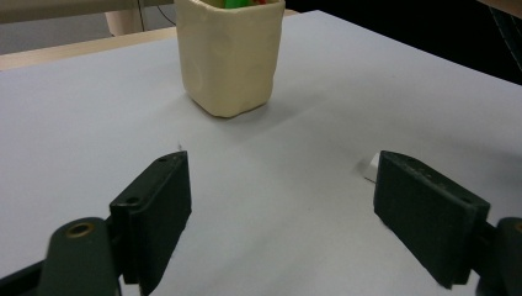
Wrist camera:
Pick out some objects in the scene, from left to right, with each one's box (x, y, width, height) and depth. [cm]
cream ceramic cup: [176, 0, 110, 117]; 23.1 cm
small white object: [363, 153, 17, 30]; 24.1 cm

